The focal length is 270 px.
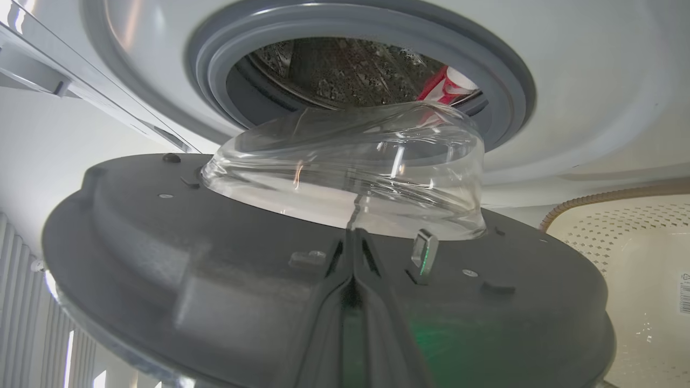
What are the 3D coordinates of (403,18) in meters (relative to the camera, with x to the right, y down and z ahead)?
(0.031, -0.090, 0.133)

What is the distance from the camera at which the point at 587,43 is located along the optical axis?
0.131 meters

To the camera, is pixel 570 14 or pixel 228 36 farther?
pixel 228 36

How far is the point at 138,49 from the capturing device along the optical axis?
0.592 ft

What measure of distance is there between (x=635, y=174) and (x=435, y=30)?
0.319 meters

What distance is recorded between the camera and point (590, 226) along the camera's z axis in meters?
0.369

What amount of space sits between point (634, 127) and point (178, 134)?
462 mm

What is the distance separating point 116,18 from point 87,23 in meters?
0.016

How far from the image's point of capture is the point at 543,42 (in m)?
0.137

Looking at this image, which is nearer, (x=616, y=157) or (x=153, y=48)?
(x=153, y=48)

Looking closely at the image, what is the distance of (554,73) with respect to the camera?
0.159 metres

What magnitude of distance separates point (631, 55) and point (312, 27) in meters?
0.171

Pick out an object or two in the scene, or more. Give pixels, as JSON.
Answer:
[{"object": "grey rubber ring", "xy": [507, 91]}, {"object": "latch hook", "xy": [423, 251]}, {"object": "perforated steel drum", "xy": [334, 70]}]

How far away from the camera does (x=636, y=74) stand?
145mm

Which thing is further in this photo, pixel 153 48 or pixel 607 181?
pixel 607 181

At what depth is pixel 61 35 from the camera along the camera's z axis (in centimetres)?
16.1

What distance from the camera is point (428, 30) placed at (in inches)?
5.40

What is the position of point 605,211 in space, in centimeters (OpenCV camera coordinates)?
(35.6, 2.1, 35.0)
